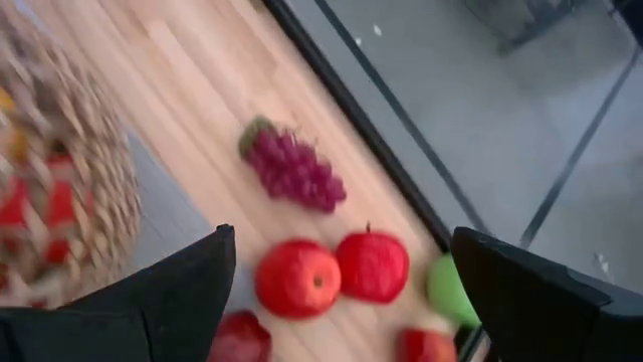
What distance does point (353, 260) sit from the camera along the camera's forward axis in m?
0.313

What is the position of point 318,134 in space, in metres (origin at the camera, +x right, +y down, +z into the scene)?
(0.000, -0.062, 0.414)

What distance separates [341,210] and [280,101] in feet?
0.505

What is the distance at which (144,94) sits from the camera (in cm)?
33.2

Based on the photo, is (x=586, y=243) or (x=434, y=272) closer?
(x=434, y=272)

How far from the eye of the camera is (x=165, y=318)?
2.52 inches

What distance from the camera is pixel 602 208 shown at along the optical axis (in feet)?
7.757

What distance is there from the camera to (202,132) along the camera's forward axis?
0.348 meters

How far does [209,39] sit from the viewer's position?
0.384m

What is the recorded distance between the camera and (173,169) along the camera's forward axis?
32.3cm

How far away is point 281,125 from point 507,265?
0.339 metres

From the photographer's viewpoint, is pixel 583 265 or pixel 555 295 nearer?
pixel 555 295

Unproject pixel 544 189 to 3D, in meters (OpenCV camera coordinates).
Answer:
(1.460, 0.044, 2.094)

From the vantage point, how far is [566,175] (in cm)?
226.8

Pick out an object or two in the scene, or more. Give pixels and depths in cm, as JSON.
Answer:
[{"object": "black frame rail", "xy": [359, 112], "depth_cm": 44.2}, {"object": "purple grapes", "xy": [291, 168], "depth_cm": 32.9}]

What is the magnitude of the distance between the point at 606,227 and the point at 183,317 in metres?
3.070

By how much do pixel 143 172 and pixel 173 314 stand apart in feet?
0.925

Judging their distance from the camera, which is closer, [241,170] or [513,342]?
[513,342]
